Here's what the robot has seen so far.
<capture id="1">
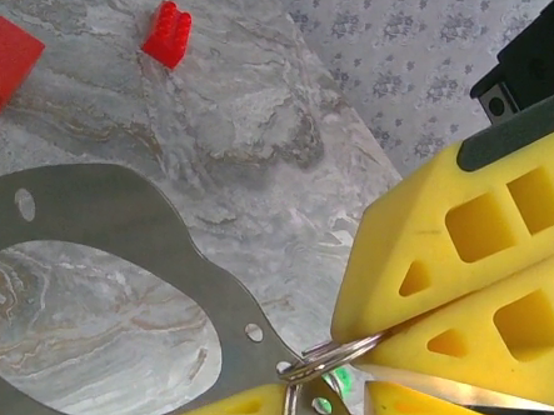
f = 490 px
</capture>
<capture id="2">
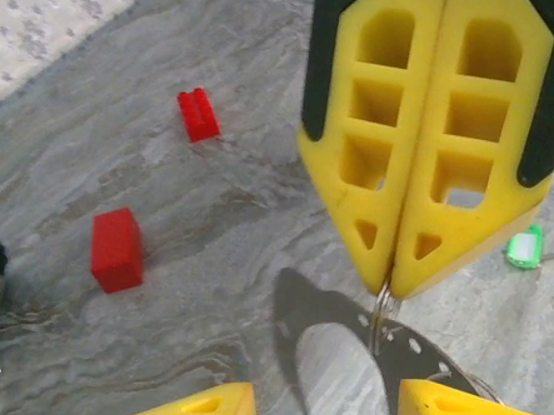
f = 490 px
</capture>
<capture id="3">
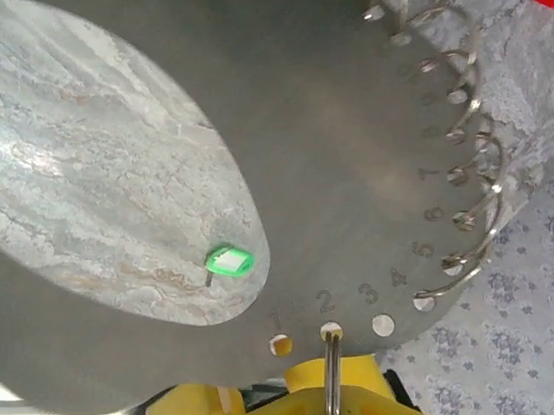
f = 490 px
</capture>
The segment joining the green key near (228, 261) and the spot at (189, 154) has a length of 4.2 inches.
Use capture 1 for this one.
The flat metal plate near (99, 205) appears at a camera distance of 12.7 inches.
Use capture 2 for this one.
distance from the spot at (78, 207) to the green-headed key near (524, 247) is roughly 15.1 inches
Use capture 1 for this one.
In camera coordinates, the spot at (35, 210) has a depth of 11.5 inches.
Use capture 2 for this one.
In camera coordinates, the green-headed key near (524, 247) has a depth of 13.6 inches.
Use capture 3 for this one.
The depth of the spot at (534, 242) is 26.7 inches.
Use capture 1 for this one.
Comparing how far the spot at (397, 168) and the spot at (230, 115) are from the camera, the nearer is the spot at (230, 115).
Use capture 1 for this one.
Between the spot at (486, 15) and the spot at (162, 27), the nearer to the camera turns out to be the spot at (162, 27).
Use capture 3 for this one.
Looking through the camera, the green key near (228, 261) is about 14.8 inches away.
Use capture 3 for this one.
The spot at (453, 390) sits 26.5 inches from the camera.
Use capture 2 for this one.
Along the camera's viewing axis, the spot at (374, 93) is 3.8 inches out.
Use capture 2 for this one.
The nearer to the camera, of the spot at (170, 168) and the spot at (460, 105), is the spot at (460, 105).
